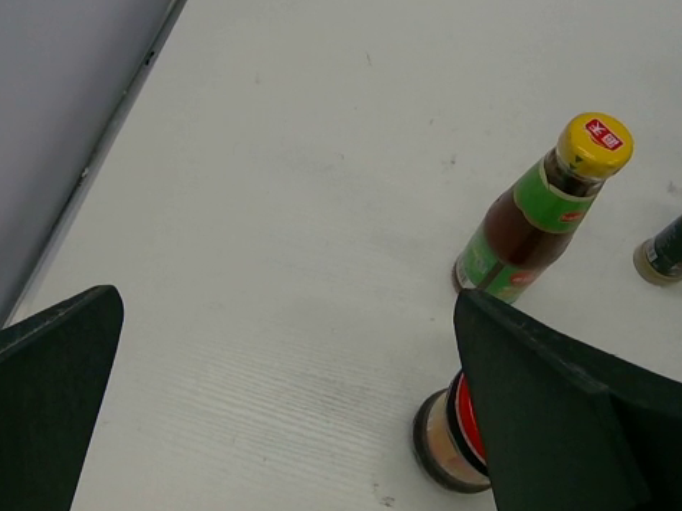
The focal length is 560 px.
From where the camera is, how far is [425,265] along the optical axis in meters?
0.442

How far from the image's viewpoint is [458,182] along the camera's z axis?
1.564 ft

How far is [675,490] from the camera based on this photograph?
0.065 metres

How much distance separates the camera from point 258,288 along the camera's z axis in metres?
0.424

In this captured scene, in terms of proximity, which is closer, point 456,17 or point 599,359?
point 599,359

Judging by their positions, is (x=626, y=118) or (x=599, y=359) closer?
(x=599, y=359)

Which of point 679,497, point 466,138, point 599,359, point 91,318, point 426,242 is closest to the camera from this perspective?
point 679,497

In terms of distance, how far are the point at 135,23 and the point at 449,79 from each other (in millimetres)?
307

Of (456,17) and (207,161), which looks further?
(456,17)

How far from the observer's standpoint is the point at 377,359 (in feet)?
1.341

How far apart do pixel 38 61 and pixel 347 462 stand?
1.224 feet

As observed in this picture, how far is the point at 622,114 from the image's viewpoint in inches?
20.45

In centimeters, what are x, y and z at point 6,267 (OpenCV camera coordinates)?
(-26.8, 0.9, 43.4)

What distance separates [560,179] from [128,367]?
304 mm

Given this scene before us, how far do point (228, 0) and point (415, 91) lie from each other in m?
0.212

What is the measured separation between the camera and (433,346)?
1.364 ft

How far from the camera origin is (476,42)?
1.790 ft

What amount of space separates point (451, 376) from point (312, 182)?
188mm

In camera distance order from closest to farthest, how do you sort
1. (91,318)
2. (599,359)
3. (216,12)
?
(599,359), (91,318), (216,12)

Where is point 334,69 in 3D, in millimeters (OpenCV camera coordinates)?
(-6, -173, 518)

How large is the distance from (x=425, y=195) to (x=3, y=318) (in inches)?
14.24

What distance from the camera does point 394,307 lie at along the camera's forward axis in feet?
1.396

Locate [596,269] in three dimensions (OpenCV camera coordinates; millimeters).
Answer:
(200, 11, 451)
